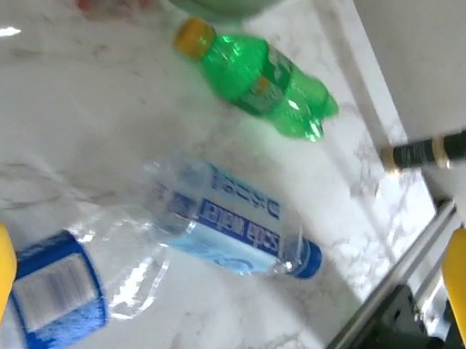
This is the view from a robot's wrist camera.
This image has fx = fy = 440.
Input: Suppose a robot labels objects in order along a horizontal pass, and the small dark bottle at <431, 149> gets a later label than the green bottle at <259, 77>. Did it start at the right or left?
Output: left
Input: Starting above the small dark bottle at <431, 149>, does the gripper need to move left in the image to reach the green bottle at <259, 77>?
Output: yes
